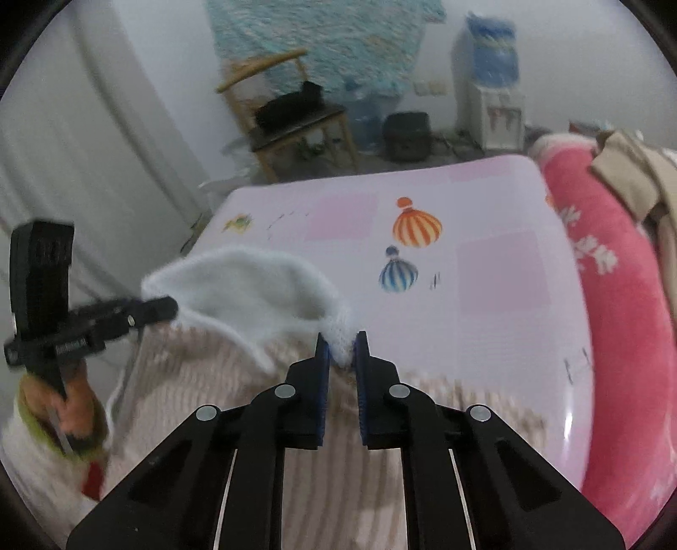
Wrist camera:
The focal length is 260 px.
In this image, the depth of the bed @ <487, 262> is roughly 244 millimetres.
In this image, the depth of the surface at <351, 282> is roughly 291 millimetres.
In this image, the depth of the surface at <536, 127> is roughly 1001 millimetres.
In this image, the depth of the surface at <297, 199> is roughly 419 millimetres.
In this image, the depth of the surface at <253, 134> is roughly 973 millimetres.
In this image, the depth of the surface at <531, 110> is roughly 928 millimetres.
